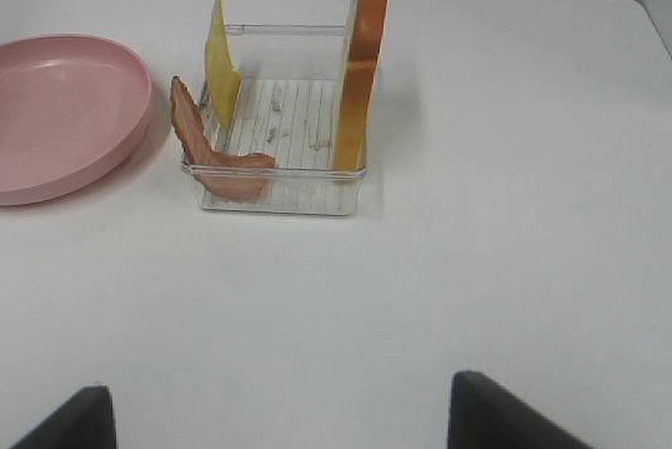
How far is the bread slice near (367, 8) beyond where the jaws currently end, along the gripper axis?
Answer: 344 millimetres
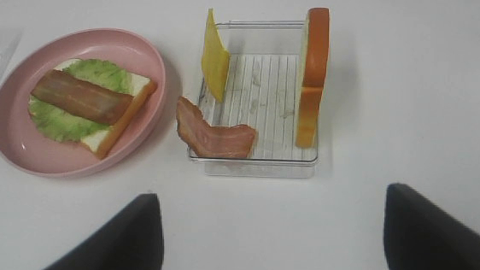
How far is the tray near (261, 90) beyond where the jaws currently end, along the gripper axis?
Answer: 394 millimetres
